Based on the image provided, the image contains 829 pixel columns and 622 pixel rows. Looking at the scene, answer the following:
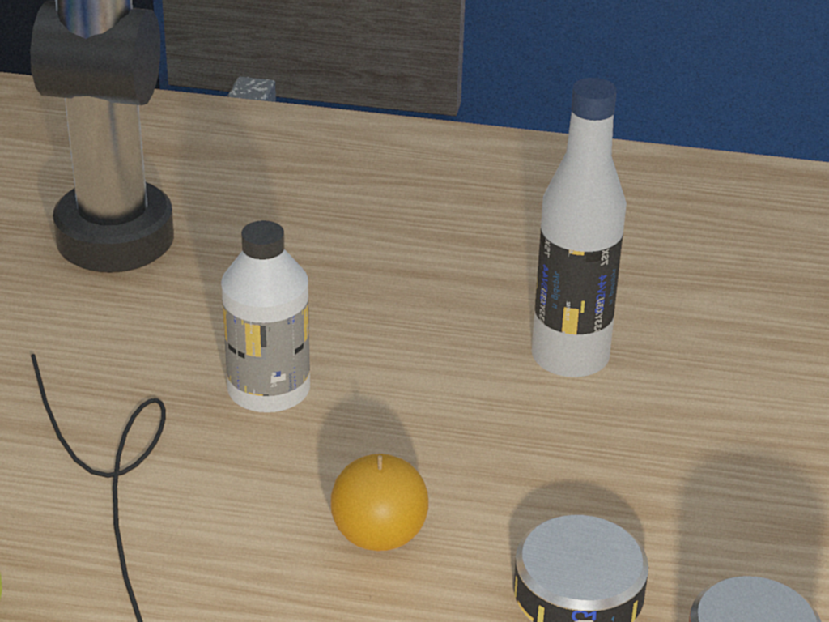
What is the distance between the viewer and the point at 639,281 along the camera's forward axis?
142.7 cm

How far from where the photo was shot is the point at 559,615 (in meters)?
1.10

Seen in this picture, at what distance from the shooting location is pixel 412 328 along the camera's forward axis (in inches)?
53.98

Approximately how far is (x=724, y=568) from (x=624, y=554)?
0.273ft

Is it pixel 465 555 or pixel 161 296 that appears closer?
pixel 465 555

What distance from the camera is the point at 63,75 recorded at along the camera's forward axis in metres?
1.33

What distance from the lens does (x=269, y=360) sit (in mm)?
1259

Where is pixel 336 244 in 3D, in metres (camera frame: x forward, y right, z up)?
(1.461, -0.065, 0.055)

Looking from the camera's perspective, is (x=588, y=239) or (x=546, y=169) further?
(x=546, y=169)

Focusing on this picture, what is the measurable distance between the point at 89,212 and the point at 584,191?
418 millimetres

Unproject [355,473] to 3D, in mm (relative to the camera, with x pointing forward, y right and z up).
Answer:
(1151, -38, -106)

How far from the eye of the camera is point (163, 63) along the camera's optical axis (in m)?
3.28

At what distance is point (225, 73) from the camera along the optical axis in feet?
10.40

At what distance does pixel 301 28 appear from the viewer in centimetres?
308.9

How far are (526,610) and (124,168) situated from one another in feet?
1.66

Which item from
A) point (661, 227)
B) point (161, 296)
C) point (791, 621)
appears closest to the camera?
point (791, 621)

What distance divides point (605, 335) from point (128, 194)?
39.7 cm
